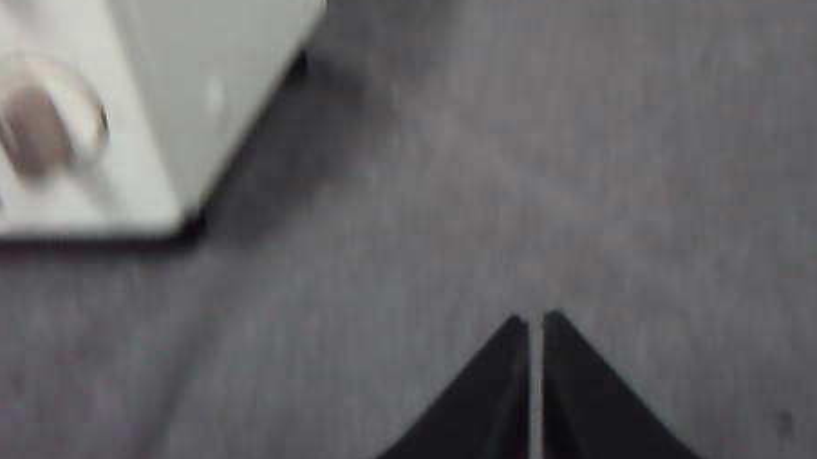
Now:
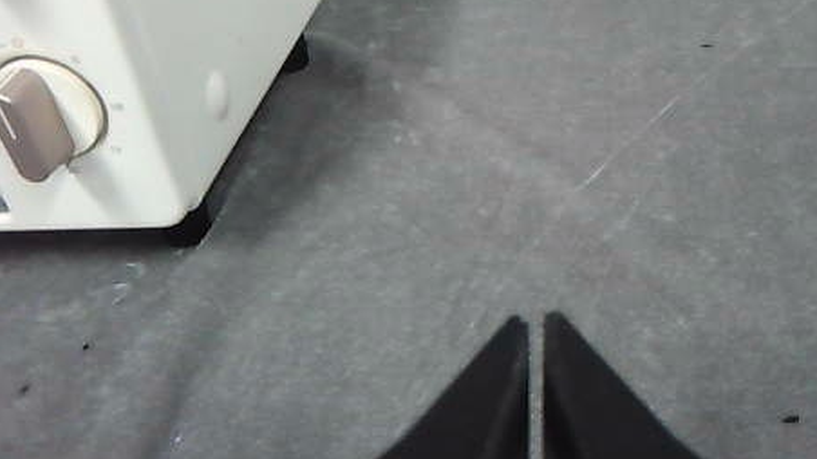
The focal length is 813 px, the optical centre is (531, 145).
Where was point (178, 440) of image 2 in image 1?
[171, 438]
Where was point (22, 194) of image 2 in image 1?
[19, 196]
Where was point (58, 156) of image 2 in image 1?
[56, 158]
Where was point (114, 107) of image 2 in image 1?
[113, 111]
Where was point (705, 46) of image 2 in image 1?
[703, 62]
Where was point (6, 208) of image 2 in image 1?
[2, 210]
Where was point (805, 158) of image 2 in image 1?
[800, 170]
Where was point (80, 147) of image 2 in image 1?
[77, 150]
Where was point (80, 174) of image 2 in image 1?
[76, 177]
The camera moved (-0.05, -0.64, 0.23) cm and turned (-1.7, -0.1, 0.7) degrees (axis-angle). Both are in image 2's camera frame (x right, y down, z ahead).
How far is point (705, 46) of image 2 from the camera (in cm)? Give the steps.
Match in image 1: (703, 62)
Lens distortion: small
With the camera's turn undone = (703, 62) rotated by (1.7, 0.1, -0.7) degrees = (704, 35)
Shift in y = 35 - 46 = -11 px
Pixels from centre = 35 - 145 = -110 px
Depth = (focal length · move down - pixels from centre · move ahead) / shift = (813 · (-0.64) - (-110) · 0.23) / (-11) = (-520.32 - (-25.3)) / (-11) = -495.02 / (-11) = 45.0 cm
